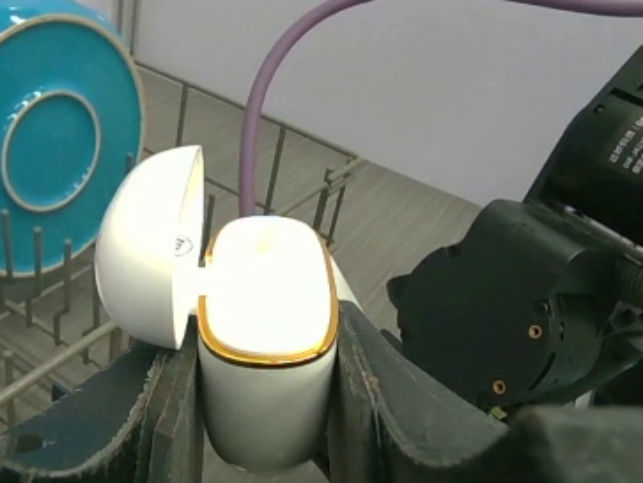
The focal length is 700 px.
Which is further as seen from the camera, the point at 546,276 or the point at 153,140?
the point at 153,140

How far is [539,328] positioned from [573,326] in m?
0.02

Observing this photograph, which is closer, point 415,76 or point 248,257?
point 248,257

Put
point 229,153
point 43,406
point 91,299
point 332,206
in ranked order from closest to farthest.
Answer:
point 43,406, point 91,299, point 332,206, point 229,153

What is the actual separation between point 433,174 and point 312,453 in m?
0.77

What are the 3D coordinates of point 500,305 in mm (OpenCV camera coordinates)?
(58, 21, 229)

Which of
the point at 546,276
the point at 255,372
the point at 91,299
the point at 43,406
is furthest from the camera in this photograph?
the point at 91,299

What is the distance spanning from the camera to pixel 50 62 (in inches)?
16.02

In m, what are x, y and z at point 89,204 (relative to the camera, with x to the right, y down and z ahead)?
(-0.162, -0.026, 0.477)

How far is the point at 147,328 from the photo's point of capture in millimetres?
102

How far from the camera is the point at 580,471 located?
34 mm

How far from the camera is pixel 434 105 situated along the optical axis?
832 millimetres

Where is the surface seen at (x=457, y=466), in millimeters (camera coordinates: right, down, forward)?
(8, 13, 41)

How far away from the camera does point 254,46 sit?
0.92m

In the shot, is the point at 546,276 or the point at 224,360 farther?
the point at 546,276

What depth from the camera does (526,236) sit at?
0.23 meters

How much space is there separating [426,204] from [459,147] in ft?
0.32

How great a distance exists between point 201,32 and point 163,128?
207 mm

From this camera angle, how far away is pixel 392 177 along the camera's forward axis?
82.9 centimetres

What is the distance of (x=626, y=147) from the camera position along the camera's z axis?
0.891 feet

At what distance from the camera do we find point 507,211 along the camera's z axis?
0.23 metres

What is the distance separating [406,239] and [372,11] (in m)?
0.29

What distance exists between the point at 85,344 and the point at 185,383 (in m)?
0.19
